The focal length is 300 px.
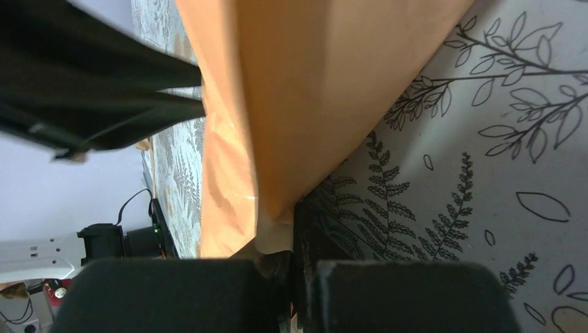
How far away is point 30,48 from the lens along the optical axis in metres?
0.15

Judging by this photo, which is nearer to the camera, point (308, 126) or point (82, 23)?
point (308, 126)

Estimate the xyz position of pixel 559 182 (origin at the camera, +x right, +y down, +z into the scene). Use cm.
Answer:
(5.7, 0.3, 6.4)

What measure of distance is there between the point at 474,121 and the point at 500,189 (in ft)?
0.06

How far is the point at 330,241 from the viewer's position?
0.09m

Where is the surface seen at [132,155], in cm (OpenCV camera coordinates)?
(-43.1, -3.9, 78.3)

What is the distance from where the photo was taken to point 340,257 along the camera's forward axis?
0.261 ft

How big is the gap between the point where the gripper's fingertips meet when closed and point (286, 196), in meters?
0.02

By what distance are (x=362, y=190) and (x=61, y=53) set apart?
184 mm

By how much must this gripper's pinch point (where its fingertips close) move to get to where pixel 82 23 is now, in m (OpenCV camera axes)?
(-0.114, -0.096, 0.009)

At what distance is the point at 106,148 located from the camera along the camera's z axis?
199mm

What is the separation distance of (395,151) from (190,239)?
364 millimetres

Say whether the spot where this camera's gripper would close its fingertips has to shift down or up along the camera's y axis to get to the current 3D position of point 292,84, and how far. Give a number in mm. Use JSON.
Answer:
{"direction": "up", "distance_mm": 48}

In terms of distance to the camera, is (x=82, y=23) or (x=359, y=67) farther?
(x=82, y=23)

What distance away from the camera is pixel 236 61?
10.2 centimetres

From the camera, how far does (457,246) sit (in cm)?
8.6

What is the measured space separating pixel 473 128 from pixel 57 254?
22.57 inches

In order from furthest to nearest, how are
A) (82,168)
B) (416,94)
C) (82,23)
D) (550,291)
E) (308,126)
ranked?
(82,168), (82,23), (308,126), (416,94), (550,291)

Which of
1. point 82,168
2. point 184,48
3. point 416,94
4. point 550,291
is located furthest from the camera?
point 82,168

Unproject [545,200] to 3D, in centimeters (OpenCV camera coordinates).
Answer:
(5.6, 0.7, 6.7)

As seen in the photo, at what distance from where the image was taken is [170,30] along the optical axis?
0.34m

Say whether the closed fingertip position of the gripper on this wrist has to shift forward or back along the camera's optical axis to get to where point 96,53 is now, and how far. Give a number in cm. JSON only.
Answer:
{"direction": "forward", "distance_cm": 2.1}

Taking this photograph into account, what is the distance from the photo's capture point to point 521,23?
66 millimetres

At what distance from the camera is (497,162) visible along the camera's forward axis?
74 millimetres

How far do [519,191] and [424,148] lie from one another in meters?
0.03

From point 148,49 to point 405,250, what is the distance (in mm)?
178

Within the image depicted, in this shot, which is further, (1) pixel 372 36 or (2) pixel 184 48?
(2) pixel 184 48
